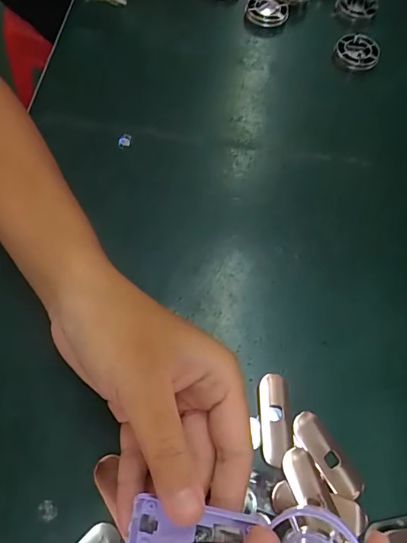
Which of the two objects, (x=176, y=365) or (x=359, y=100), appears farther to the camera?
(x=359, y=100)

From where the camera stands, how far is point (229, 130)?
0.342 metres

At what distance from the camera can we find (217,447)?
19.4cm

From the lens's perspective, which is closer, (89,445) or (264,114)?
(89,445)

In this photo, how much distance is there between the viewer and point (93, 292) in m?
0.197

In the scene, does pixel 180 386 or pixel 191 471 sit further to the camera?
pixel 180 386

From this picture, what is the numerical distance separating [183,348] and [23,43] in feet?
2.767

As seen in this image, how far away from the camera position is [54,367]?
262mm

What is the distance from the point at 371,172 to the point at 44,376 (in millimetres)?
285

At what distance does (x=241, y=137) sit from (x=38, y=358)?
222 millimetres

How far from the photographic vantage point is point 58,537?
8.57 inches

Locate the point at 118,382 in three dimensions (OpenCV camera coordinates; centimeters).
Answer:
(-3.6, 4.6, 17.7)

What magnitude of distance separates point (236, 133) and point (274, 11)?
0.157 m

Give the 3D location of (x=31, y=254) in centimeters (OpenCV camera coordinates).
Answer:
(-8.8, -0.9, 21.5)

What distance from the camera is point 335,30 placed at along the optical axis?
410 millimetres

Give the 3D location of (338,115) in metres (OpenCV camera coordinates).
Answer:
(0.115, -0.133, 0.359)

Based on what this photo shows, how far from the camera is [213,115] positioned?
0.365 meters

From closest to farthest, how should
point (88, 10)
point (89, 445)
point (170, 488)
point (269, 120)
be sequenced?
point (170, 488)
point (89, 445)
point (269, 120)
point (88, 10)

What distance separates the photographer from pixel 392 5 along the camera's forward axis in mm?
406

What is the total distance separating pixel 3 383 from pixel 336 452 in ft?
0.660

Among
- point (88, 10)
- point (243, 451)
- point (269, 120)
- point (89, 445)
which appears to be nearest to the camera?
point (243, 451)

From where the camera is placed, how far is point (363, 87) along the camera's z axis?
37.5cm

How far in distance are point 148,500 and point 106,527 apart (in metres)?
0.057
